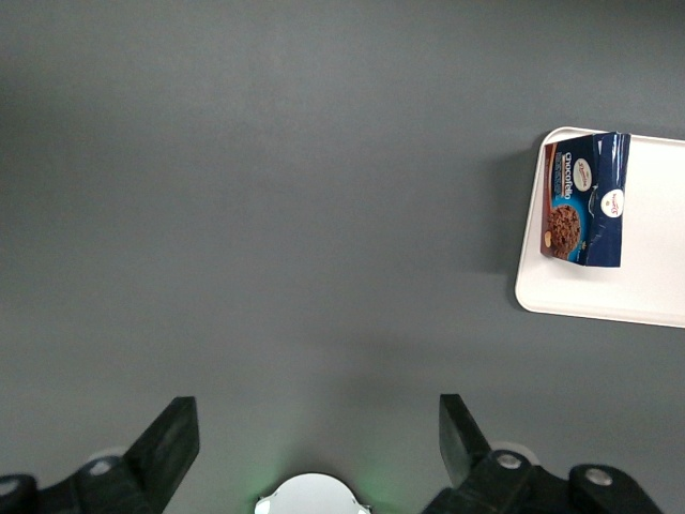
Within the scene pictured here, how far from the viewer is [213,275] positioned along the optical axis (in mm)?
572

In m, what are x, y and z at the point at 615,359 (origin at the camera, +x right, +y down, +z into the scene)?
(0.379, 0.135, 0.577)

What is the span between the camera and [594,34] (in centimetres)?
47.4

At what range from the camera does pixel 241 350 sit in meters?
0.601

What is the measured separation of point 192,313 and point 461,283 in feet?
1.243

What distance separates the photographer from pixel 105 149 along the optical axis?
527 millimetres

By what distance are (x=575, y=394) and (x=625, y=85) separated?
41.2cm

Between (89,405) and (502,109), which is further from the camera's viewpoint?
(89,405)

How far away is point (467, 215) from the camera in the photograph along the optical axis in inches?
21.32

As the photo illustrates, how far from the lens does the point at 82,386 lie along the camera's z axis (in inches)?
24.28

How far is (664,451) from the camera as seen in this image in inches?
23.83

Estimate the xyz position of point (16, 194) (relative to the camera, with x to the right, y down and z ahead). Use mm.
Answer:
(-436, -90, 547)

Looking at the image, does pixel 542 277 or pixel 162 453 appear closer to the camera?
pixel 162 453

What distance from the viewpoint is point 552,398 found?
59.6 centimetres

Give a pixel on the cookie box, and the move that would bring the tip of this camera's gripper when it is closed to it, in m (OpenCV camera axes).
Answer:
[585, 200], offset (0.272, -0.119, 0.283)

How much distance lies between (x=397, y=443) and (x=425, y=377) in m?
0.119

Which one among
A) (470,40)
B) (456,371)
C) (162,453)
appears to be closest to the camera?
(162,453)

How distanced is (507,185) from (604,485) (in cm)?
48.4

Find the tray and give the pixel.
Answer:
[642,290]
